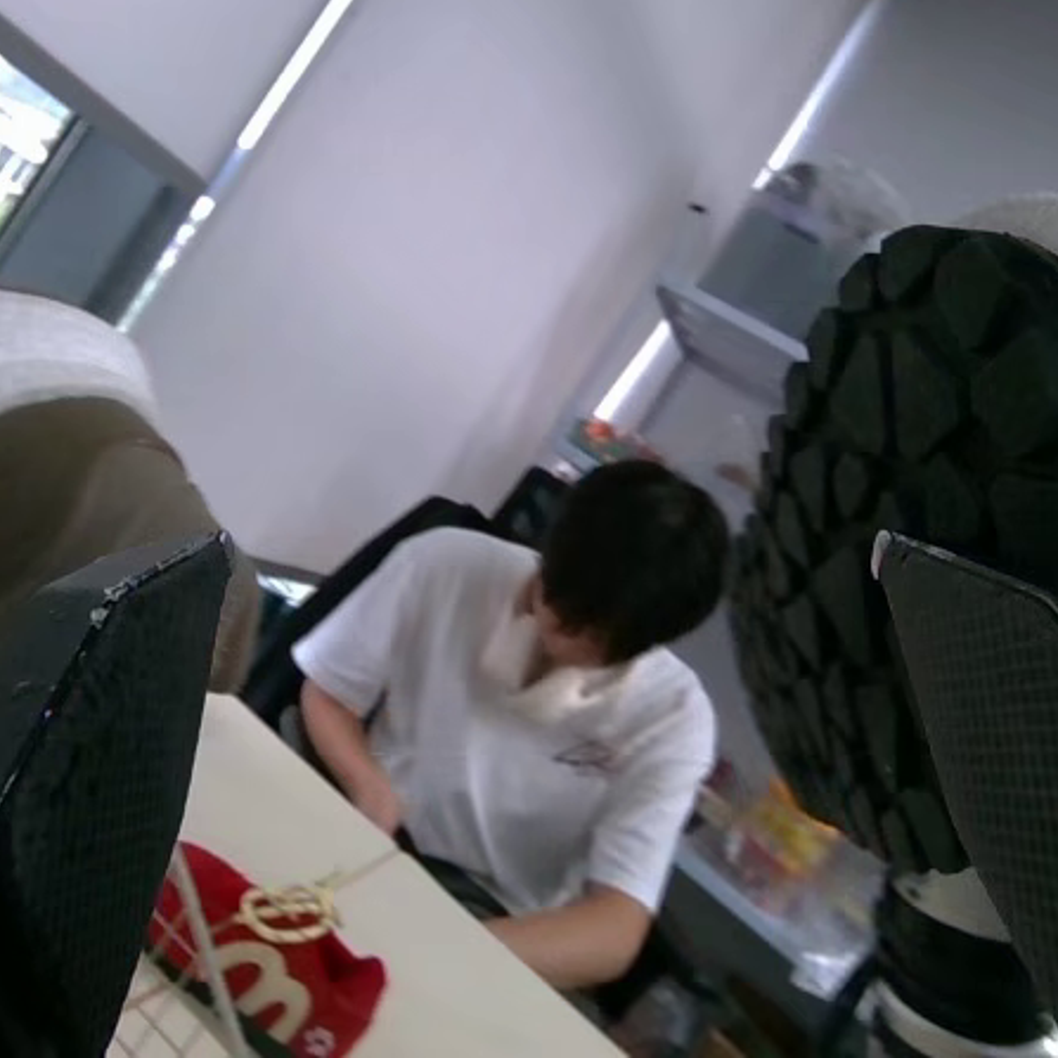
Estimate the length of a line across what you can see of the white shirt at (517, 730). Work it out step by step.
Real size ≈ 47.6 cm
Edges: (343, 603), (675, 846)
Size in pixels = √((675 − 343)² + (846 − 603)²) = 411 px
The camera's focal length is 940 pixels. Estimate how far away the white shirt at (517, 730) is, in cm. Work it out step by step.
Depth = focal length × real size ÷ size in pixels = 940 × 47.6 ÷ 411 = 108.9 cm
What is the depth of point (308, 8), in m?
1.181
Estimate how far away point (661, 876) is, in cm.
103.2
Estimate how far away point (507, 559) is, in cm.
110.4
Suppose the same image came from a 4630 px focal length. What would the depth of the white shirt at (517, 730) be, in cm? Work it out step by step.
Depth = focal length × real size ÷ size in pixels = 4630 × 47.6 ÷ 411 = 536.2 cm
